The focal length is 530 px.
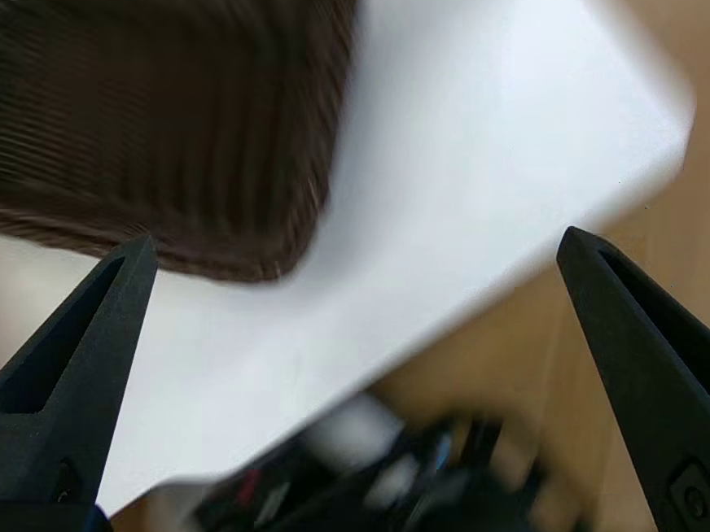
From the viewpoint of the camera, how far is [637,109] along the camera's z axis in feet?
1.19

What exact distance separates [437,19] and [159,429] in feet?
1.15

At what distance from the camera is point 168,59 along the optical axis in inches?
14.79

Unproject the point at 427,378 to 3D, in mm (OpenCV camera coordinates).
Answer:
(49, 77, 366)

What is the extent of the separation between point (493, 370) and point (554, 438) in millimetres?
61

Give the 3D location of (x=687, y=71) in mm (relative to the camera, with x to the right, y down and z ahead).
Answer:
(226, -133, 380)

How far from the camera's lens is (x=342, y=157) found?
377 millimetres

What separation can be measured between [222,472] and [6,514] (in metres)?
0.33

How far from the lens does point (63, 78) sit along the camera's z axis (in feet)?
1.24

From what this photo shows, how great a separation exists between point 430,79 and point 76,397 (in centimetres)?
34.2

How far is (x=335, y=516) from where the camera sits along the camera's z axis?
13.51 inches

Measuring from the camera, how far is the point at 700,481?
0.274 ft

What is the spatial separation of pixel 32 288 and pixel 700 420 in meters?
0.43

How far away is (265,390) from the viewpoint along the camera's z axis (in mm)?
364

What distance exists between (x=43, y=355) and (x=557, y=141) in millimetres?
354

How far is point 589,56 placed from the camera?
36.5 cm

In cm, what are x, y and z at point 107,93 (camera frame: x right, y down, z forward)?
(-18.5, -12.8, 37.7)

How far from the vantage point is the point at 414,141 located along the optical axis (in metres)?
0.37
